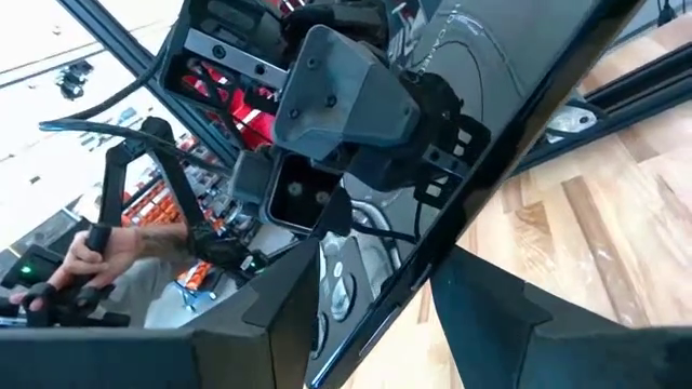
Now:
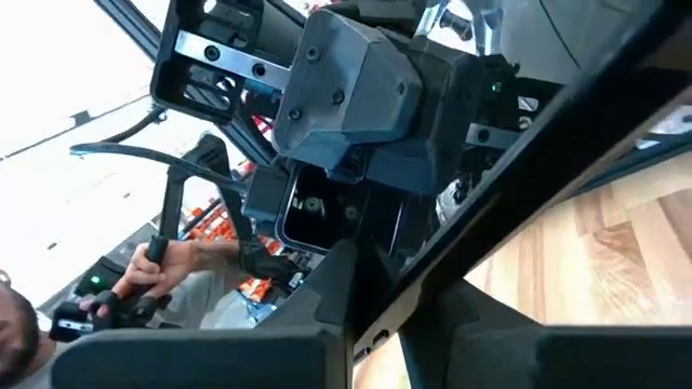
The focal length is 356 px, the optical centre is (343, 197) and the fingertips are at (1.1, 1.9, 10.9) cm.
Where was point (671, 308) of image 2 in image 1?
[568, 267]
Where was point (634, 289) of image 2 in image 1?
[542, 253]
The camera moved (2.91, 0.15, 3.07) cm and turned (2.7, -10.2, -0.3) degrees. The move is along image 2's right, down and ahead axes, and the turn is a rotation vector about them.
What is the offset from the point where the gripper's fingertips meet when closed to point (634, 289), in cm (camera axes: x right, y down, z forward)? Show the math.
Match in image 1: (542, 253)
Lens distortion: small
Corrected for the turn = (542, 253) rotated by (-2.7, 10.2, 0.3) degrees = (638, 280)
Disparity in y = 280 - 289 = -9 px, too small to triangulate
Depth ≈ 25.7 cm
Right of the camera ≈ 21.3 cm
Down from the camera ≈ 6.7 cm
Offset = (right, down, depth) - fingertips = (21.3, 6.7, 25.7) - (1.1, 1.9, 10.9) = (20.2, 4.8, 14.8) cm
Between the fingers? no
